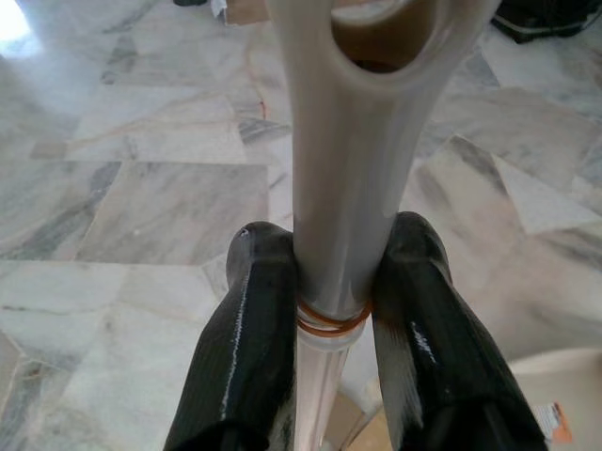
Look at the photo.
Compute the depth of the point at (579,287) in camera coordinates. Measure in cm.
Roughly 88.1 cm.
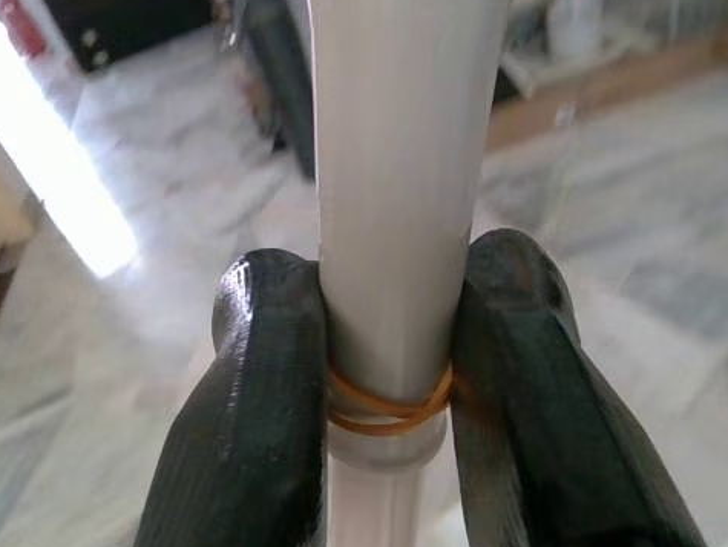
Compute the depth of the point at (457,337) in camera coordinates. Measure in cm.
Roughly 9.1 cm.
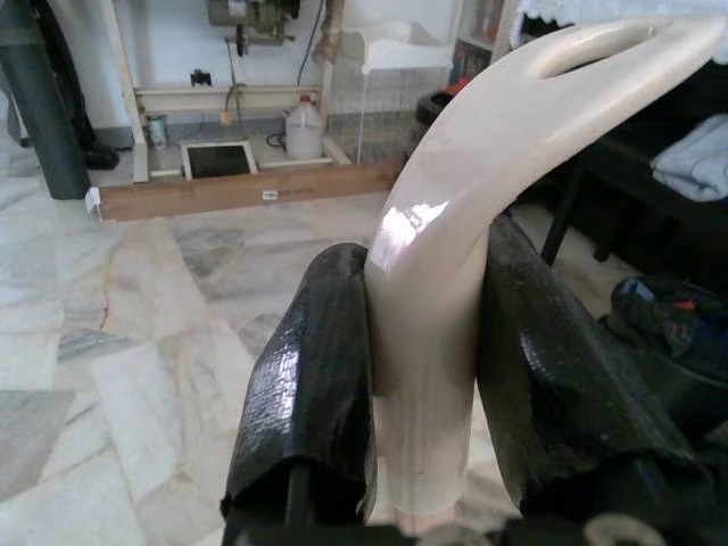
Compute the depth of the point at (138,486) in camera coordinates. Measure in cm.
Roughly 80.6 cm.
